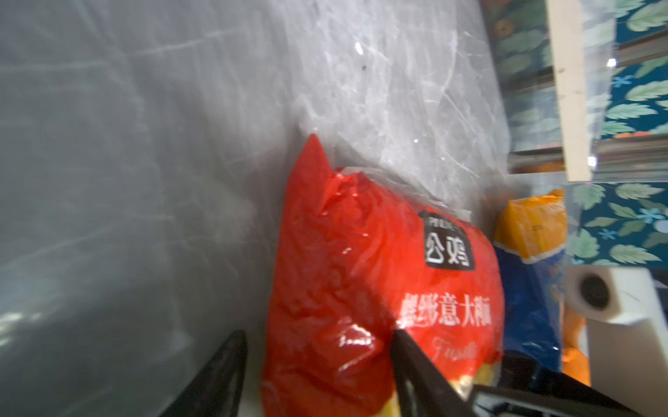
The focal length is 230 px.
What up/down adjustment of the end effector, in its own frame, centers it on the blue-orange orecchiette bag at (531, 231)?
Go 0.026 metres down.
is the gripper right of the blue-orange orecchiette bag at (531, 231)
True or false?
false
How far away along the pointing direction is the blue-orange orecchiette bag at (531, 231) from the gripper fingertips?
Still 0.123 metres.
